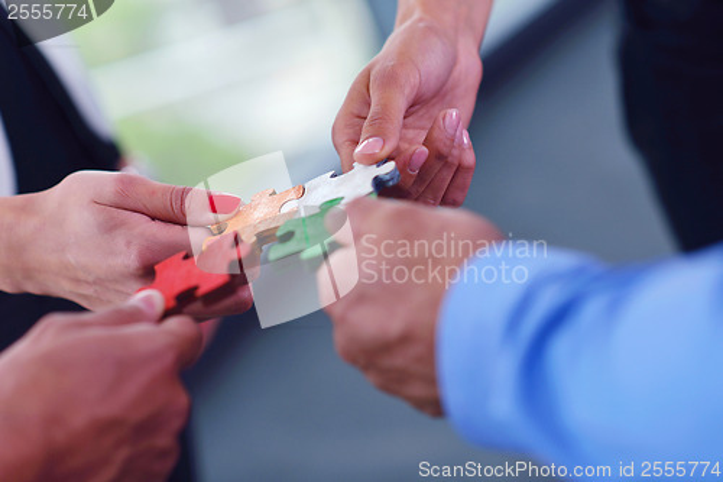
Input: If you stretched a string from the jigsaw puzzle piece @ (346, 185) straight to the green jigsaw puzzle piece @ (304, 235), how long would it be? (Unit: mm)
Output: They're about 43 mm apart.
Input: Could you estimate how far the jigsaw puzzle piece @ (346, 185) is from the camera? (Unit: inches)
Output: The jigsaw puzzle piece @ (346, 185) sits about 17.0 in away.
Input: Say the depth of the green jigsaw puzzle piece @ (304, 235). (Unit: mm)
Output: Depth: 398 mm.
